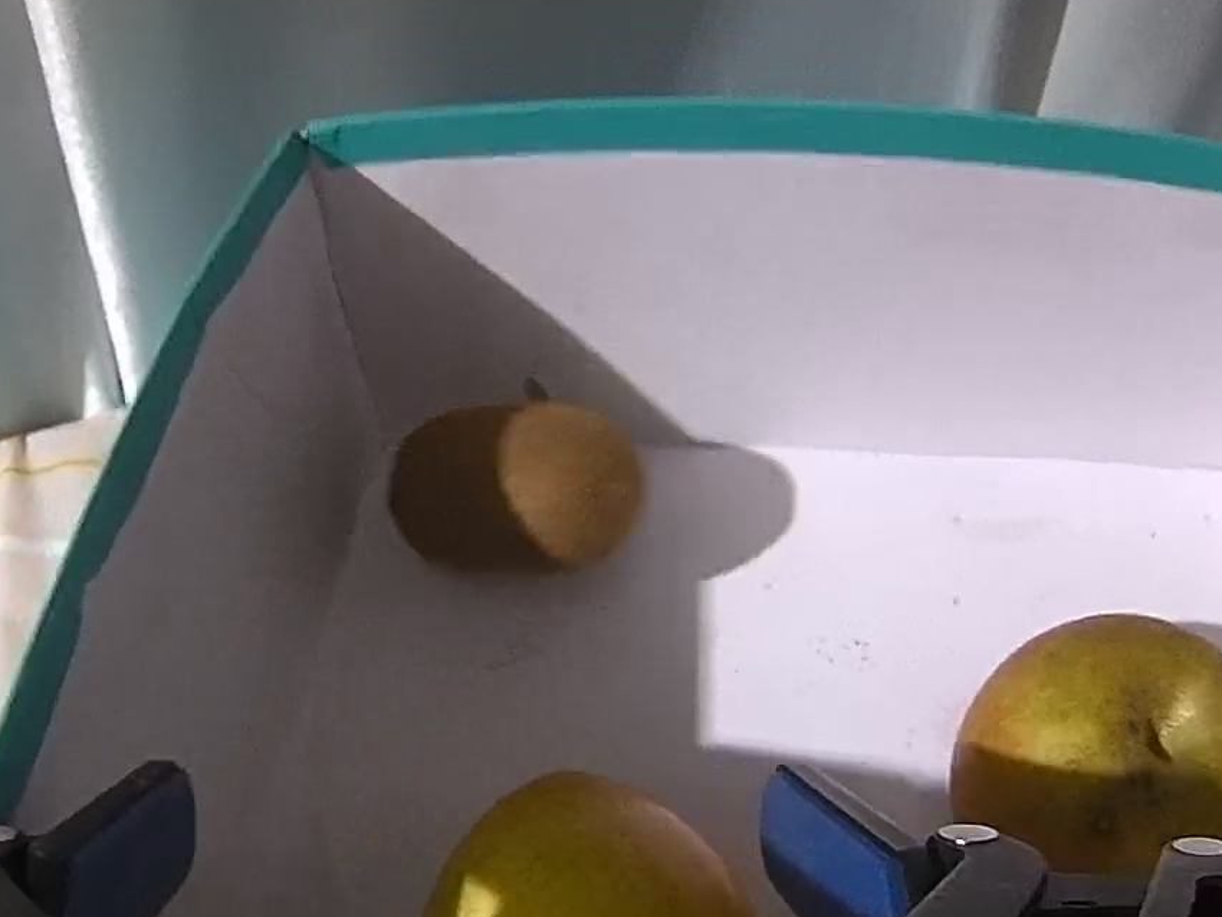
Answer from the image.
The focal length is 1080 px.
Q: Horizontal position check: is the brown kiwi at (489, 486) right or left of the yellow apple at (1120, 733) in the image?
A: Left.
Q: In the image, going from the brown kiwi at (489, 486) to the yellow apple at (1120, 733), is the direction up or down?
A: Down.
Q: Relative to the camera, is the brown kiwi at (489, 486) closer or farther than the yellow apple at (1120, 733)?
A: Farther.
